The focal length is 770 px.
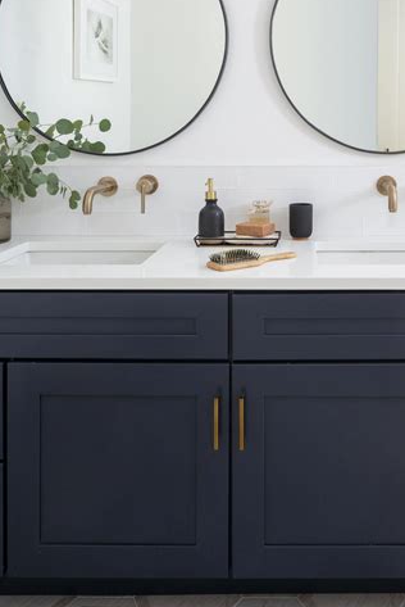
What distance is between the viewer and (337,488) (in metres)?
1.93

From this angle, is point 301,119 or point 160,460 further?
point 301,119

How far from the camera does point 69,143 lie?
2436mm

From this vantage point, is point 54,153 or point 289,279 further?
point 54,153

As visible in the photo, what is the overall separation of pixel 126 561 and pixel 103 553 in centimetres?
6

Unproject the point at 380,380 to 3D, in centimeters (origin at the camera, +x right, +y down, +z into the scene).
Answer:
(43, 19, 189)

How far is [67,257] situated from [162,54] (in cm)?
73

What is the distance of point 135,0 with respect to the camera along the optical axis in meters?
2.47

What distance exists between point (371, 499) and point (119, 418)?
65 cm

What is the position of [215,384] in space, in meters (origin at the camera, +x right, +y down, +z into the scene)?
(0.03, 0.20, 1.91)

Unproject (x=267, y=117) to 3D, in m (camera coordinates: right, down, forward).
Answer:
(0.21, -0.62, 2.53)

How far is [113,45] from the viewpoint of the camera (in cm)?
248

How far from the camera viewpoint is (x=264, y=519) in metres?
1.94

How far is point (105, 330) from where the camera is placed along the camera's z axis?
6.23 feet

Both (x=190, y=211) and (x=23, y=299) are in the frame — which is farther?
(x=190, y=211)

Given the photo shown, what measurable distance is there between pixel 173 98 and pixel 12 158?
0.57m

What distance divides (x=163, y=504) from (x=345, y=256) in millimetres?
976

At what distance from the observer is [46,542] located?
6.48 feet

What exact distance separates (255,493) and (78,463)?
44 cm

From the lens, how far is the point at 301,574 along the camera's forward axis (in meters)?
1.96

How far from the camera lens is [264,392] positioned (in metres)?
1.91
